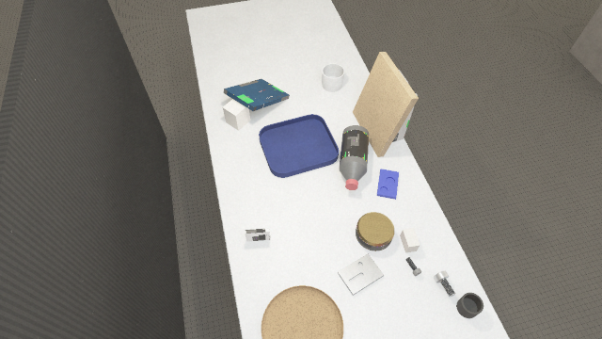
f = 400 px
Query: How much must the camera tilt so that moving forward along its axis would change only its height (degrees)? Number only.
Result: 35
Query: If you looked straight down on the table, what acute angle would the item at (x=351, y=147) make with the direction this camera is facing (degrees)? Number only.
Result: 8
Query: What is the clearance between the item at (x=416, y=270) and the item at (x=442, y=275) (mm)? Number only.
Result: 25
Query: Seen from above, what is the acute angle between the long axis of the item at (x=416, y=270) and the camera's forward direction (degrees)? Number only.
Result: 27
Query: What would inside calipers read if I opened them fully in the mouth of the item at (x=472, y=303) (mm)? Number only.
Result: 36
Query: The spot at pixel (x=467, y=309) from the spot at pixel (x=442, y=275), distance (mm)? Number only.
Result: 81
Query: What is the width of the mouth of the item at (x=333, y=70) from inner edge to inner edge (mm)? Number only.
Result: 61
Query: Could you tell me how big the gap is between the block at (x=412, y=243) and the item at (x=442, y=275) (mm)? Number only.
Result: 67
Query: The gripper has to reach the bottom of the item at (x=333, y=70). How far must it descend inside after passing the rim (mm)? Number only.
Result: 47
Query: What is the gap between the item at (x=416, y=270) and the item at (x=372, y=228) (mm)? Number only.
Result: 47
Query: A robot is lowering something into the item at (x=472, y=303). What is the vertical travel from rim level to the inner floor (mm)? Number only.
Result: 25
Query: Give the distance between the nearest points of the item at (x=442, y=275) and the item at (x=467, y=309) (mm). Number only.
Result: 11
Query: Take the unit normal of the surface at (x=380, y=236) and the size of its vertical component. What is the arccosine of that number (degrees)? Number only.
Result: 0
